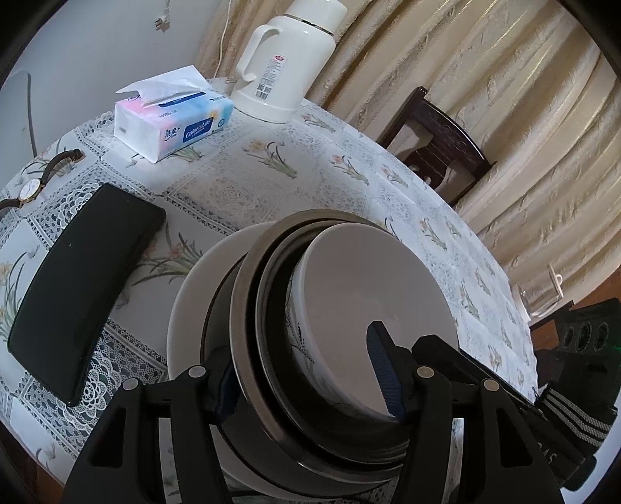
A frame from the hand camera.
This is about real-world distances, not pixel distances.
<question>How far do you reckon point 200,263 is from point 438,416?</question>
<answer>That's roughly 13.5 cm.</answer>
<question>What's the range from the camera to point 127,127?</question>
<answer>It's about 16.1 cm away.</answer>
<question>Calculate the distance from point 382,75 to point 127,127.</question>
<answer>roughly 69.2 cm</answer>
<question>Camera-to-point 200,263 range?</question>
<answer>Around 12.9 cm.</answer>
